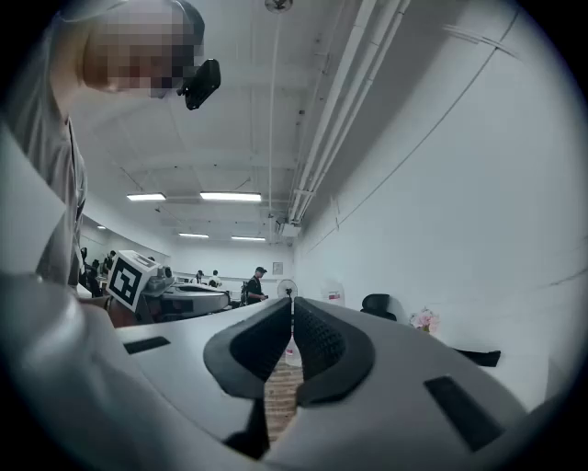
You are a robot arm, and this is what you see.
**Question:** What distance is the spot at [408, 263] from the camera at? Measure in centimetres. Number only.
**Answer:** 87

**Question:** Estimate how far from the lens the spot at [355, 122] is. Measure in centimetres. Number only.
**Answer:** 155

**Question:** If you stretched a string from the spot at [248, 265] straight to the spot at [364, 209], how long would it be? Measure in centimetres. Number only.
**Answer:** 498

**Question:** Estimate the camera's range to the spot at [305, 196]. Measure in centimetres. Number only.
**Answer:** 251

